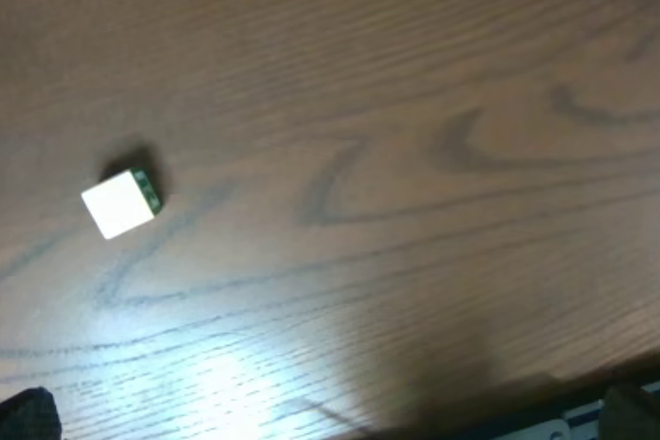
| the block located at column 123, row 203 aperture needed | 3.5 cm |
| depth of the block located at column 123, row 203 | 30.7 cm |
